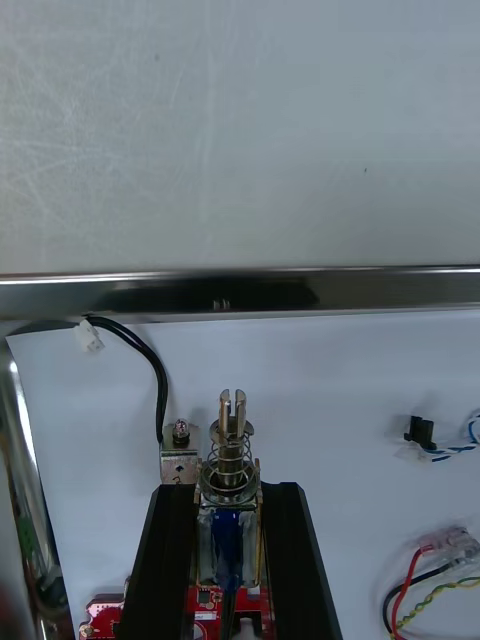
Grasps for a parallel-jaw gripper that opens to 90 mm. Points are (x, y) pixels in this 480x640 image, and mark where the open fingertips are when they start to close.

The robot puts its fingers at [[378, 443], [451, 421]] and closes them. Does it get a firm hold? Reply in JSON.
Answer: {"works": true}

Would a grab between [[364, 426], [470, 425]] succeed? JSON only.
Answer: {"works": true}

